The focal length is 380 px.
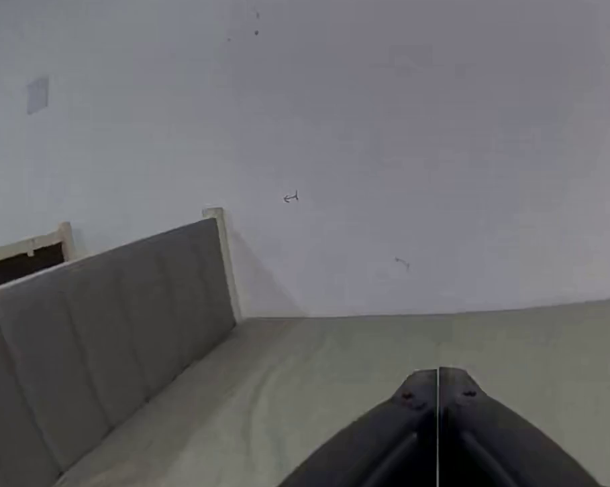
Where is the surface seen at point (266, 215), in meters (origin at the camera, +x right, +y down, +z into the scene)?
(-0.125, -0.088, 1.239)

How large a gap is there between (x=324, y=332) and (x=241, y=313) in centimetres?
36.9

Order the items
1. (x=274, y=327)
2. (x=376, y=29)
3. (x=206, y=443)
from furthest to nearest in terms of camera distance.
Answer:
(x=274, y=327) > (x=376, y=29) > (x=206, y=443)

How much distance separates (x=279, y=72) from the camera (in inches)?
44.12

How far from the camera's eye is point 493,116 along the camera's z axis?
3.027ft

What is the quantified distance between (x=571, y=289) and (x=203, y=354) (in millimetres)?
1115

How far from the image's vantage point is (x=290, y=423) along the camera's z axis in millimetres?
715

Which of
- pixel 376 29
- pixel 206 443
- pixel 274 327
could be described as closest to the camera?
pixel 206 443

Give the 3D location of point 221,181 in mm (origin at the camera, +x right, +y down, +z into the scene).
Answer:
(-284, -200, 1272)

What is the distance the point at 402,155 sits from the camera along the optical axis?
1.043m

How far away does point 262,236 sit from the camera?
126.3 cm

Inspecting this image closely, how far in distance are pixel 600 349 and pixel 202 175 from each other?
129.1cm

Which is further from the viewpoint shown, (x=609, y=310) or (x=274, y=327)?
(x=274, y=327)

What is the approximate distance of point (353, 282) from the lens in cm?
118.7

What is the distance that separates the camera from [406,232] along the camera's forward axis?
3.577 feet

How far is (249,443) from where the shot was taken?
666mm

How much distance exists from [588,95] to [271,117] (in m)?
0.962

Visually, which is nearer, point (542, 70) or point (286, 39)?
point (542, 70)

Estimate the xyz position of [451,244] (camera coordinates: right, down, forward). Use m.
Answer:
(0.421, 0.005, 1.050)

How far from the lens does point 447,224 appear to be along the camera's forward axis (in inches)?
40.96

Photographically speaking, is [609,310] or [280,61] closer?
[609,310]

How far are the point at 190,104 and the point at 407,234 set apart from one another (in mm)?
858

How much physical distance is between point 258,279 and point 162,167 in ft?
1.754
